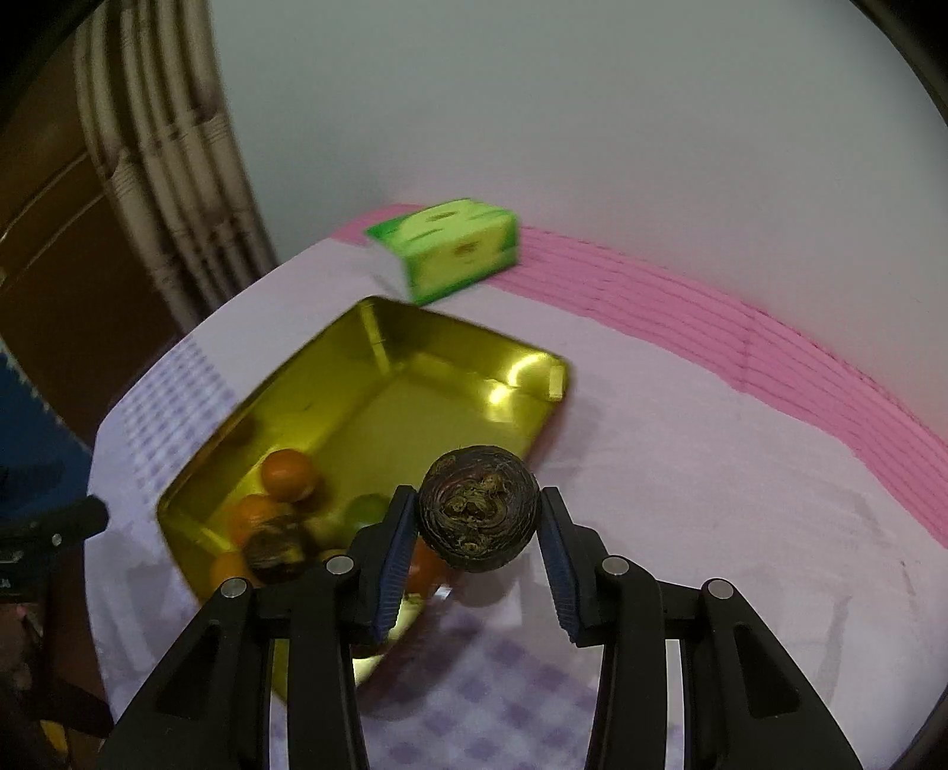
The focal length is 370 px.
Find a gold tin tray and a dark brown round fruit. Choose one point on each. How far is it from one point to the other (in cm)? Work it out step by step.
Gold tin tray: at (396, 386), depth ≈ 27.2 cm
Dark brown round fruit: at (479, 498), depth ≈ 10.5 cm
Offset in the image plane ≈ 7.3 cm
Depth offset = 27.2 - 10.5 = 16.7 cm
Distance = √(offset in the image plane² + depth offset²) = √(7.3² + 16.7²) = 18.2 cm
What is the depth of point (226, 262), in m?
0.882
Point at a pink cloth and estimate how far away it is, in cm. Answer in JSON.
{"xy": [762, 356], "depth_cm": 26.6}
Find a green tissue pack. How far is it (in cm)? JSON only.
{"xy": [432, 252], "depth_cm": 30.7}
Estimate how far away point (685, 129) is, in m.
0.240
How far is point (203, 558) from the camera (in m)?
0.177
